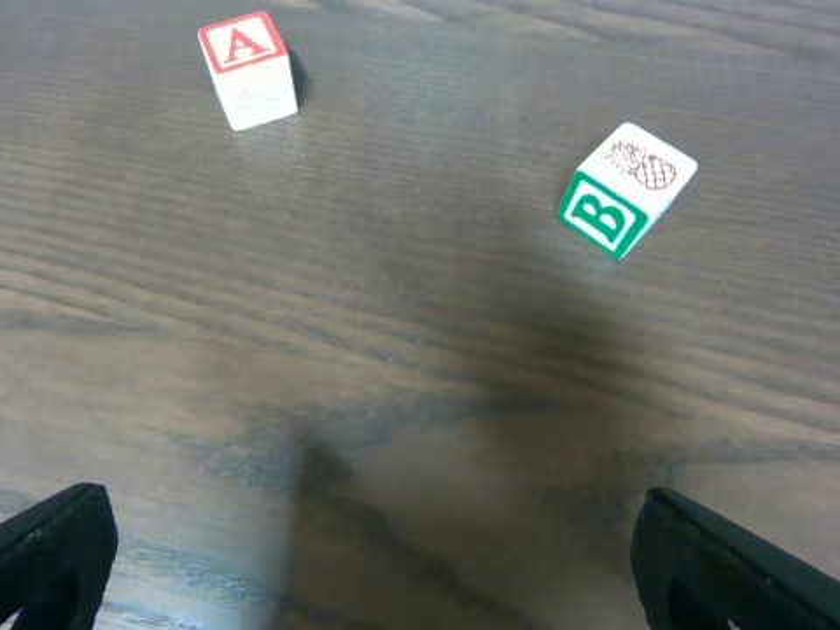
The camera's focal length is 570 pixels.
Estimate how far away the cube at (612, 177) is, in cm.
19.2
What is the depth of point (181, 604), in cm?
16.7
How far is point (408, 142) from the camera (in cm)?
24.0
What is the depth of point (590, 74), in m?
0.26
